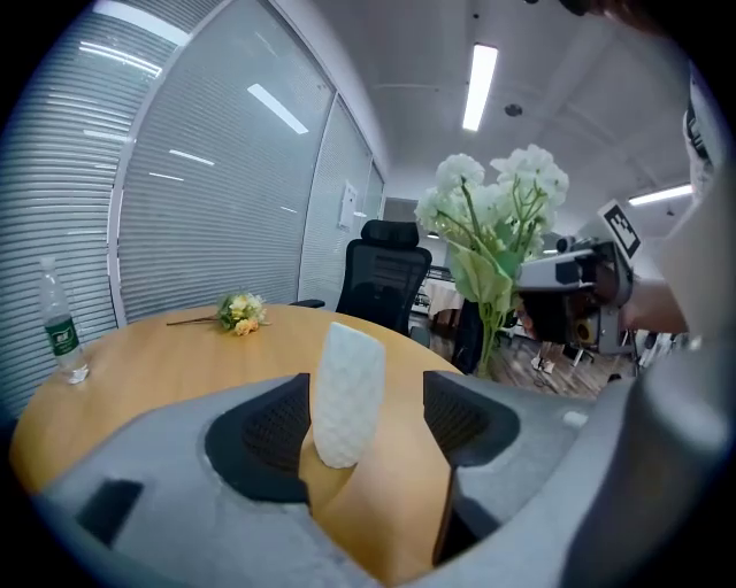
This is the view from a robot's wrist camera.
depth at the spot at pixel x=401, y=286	0.95 meters
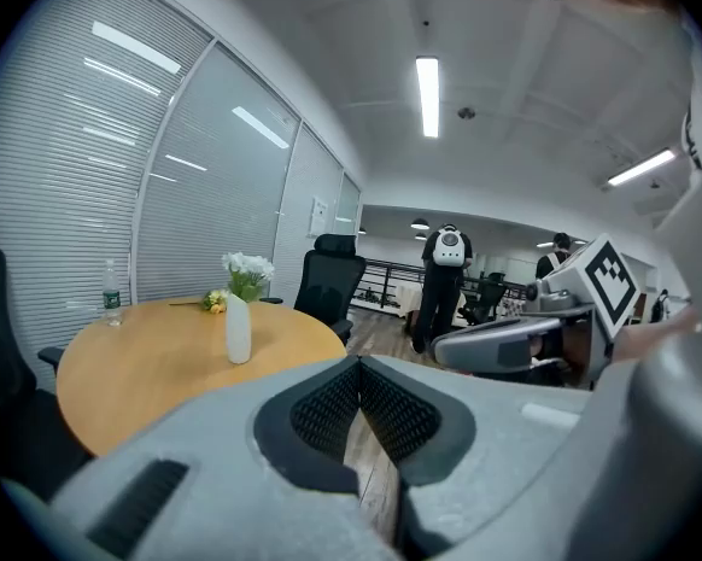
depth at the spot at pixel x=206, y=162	0.83 meters
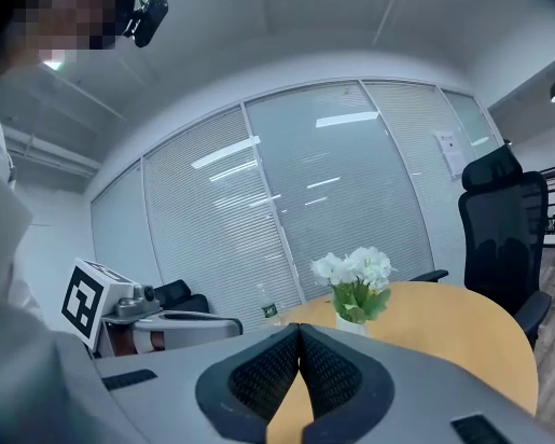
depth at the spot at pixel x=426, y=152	1.03 meters
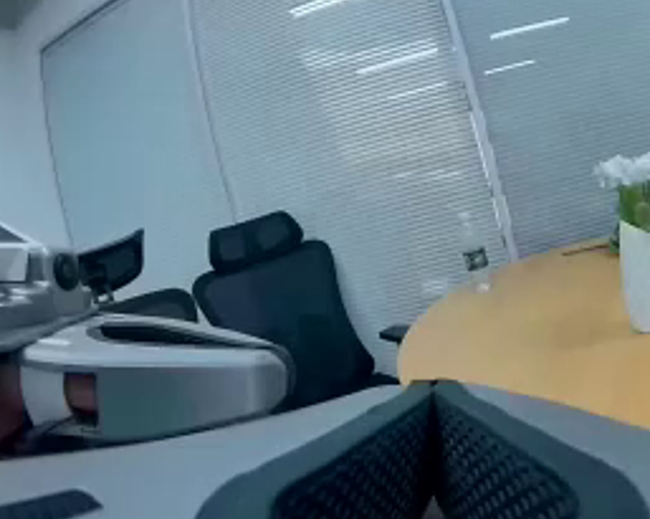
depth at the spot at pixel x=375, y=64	1.31 meters
